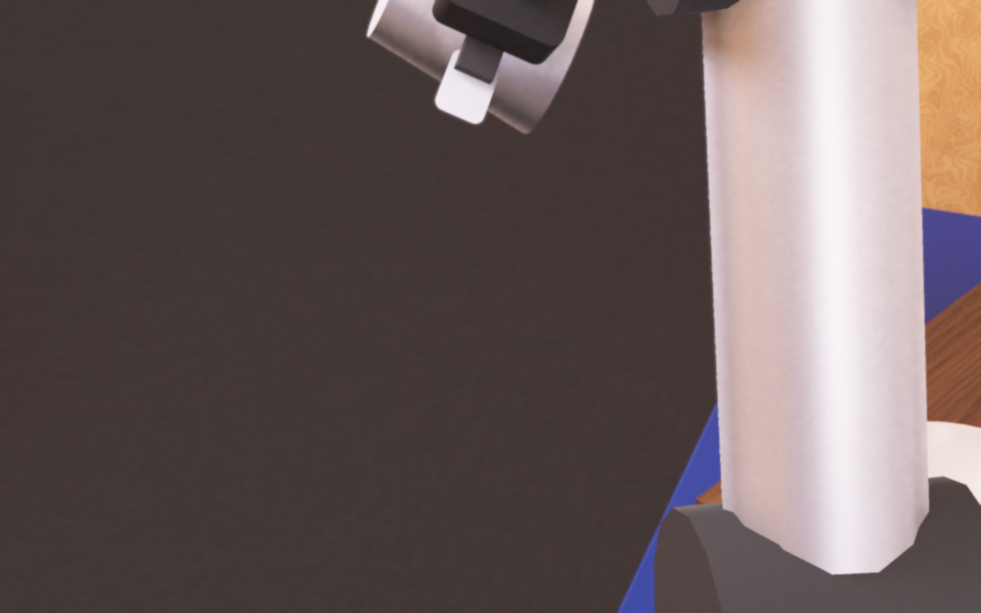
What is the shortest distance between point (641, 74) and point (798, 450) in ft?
10.287

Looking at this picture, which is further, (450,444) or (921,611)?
(450,444)

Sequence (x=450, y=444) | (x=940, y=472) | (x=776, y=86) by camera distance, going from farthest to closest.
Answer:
(x=450, y=444)
(x=940, y=472)
(x=776, y=86)

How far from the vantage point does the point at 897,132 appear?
0.627 meters

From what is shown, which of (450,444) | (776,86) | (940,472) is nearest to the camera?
(776,86)

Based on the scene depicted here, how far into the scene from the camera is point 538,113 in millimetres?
1104

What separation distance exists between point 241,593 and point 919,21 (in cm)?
120.7

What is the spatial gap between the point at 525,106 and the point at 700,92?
2611 mm

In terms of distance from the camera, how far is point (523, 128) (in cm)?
112.1

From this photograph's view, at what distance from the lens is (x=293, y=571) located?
2538 millimetres

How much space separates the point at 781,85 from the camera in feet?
2.032

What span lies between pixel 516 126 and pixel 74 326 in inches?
77.51

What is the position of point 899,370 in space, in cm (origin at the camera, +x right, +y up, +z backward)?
(11.6, -1.8, -63.9)

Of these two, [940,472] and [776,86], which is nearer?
[776,86]

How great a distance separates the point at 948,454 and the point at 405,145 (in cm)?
247.1

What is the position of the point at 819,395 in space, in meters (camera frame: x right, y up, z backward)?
(0.093, -0.025, -0.634)

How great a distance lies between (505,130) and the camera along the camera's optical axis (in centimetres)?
354.8

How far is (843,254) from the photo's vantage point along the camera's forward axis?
626 millimetres

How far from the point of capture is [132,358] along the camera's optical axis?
293.5 centimetres

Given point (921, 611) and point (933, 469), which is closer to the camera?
point (921, 611)

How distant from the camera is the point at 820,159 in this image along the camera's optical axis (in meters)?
0.620

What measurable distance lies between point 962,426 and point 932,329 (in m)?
0.145

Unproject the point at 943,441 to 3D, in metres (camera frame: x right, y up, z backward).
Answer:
(0.216, -0.065, -1.075)
